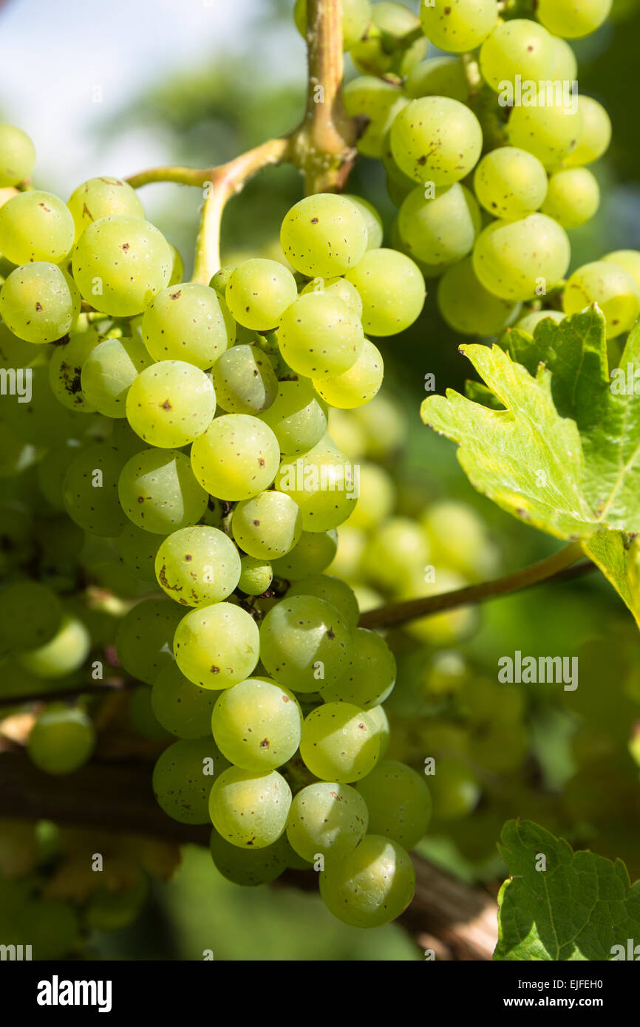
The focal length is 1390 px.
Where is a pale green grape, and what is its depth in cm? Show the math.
Location: (522, 257)
Edge pixels: (474, 270), (568, 244)
Apparent size = √((568 - 474)² + (270 - 244)²) = 98 px
Real size ≈ 1.6 cm
Depth = focal length · real size / apparent size = 1390 · 1.6 / 98 = 22.7 cm
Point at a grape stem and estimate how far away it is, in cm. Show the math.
Location: (483, 592)
Edge pixels: (360, 624), (590, 561)
Apparent size = √((590 - 360)² + (624 - 561)²) = 238 px
Real size ≈ 4.0 cm
Depth = focal length · real size / apparent size = 1390 · 4.0 / 238 = 23.4 cm
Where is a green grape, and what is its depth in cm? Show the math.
Location: (121, 264)
Edge pixels: (104, 311), (140, 218)
Apparent size = √((140 - 104)² + (311 - 218)²) = 100 px
Real size ≈ 1.5 cm
Depth = focal length · real size / apparent size = 1390 · 1.5 / 100 = 20.9 cm
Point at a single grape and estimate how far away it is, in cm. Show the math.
Location: (216, 645)
Edge pixels: (179, 669), (255, 621)
Apparent size = √((255 - 179)² + (669 - 621)²) = 90 px
Real size ≈ 1.2 cm
Depth = focal length · real size / apparent size = 1390 · 1.2 / 90 = 18.5 cm
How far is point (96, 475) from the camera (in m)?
0.209
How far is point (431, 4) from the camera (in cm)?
22.5
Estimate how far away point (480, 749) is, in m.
0.294
